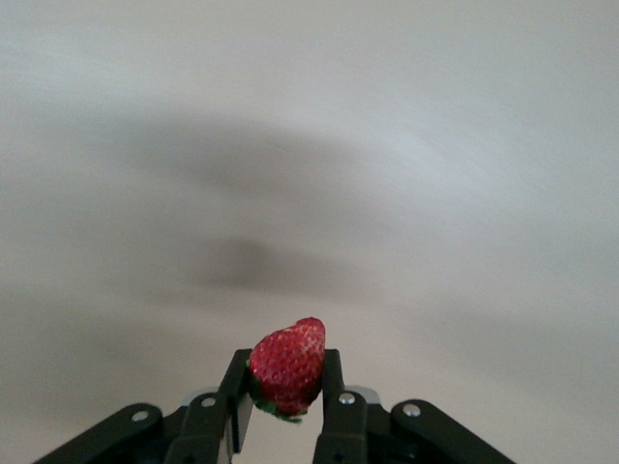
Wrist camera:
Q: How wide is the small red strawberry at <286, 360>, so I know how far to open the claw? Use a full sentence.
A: A grasp on the small red strawberry at <286, 360> requires a jaw opening of about 2.8 cm.
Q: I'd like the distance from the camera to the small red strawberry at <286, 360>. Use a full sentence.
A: Looking through the camera, the small red strawberry at <286, 360> is about 13.7 cm away.
